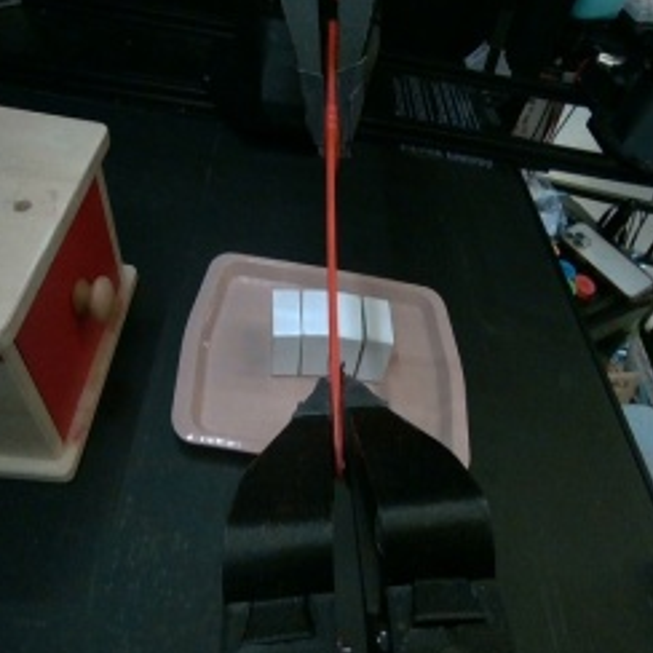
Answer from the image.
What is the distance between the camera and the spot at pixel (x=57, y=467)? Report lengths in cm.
26.7 cm
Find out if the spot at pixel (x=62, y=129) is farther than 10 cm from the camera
yep
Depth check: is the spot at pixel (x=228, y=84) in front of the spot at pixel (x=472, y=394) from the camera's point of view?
nope
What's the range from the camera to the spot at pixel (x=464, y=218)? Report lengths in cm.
50.5 cm
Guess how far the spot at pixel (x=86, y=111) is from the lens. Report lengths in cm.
50.2 cm
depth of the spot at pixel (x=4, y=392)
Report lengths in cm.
22.5 cm
